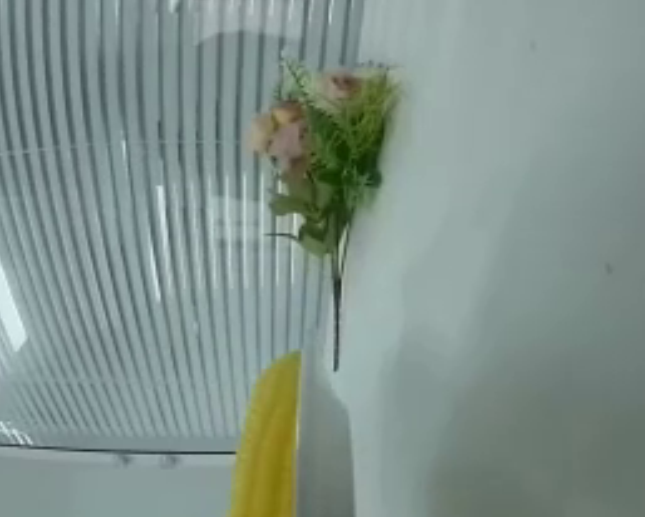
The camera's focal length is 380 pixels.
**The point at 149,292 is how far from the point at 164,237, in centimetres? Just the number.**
8.9

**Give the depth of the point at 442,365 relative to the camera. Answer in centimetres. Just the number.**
16.1

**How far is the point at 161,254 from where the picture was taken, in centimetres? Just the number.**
49.1

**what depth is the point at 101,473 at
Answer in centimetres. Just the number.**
63.8

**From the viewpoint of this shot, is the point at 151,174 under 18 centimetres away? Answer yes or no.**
No

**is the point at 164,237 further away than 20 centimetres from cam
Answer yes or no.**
Yes

